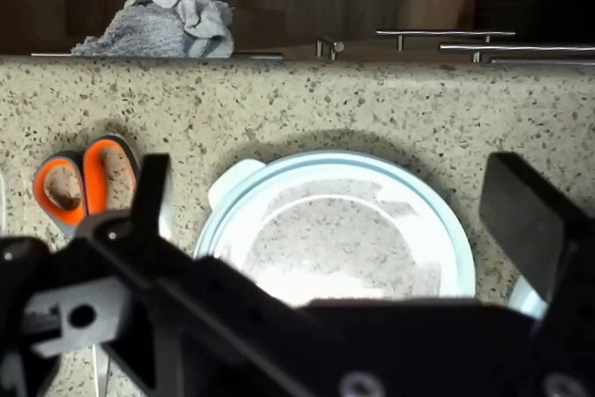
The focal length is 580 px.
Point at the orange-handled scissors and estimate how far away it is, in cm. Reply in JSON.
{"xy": [84, 166], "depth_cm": 38.0}
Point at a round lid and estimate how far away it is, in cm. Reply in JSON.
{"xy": [330, 225], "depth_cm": 39.1}
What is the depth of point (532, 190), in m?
0.14
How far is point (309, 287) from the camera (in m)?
0.40
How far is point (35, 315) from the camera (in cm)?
9.8
